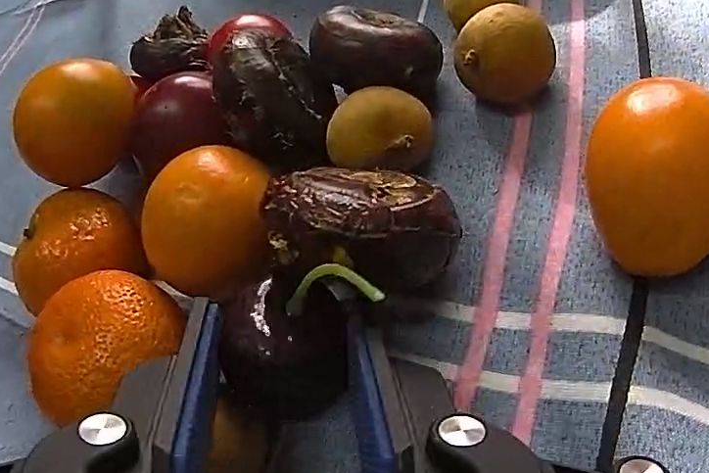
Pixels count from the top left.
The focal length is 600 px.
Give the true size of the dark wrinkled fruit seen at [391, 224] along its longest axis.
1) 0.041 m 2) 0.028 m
1) 0.041 m
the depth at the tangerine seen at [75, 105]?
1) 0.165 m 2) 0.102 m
1) 0.165 m
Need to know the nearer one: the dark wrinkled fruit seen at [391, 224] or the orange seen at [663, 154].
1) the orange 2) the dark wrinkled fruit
1) the orange
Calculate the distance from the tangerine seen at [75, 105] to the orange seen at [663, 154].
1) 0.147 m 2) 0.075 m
1) 0.147 m
